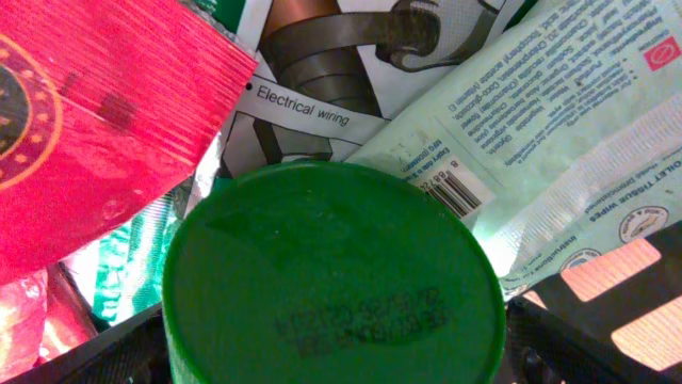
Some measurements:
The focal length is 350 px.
> From the camera's view, is it untrue that the barcode is not to the left of the green ribbed lid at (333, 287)?
[A] no
[B] yes
A
> Would the barcode mostly fit inside a crop of the image's right half?
[A] yes
[B] no
A
> If we want the thin red crinkly packet at (124, 76) and the green ribbed lid less likely to touch, which way should the thin red crinkly packet at (124, 76) be nudged sideways in the picture, right or left?
[A] left
[B] right
A
> Viewed upside down, would the green ribbed lid look lower in the photo than the barcode?
[A] yes
[B] no
B
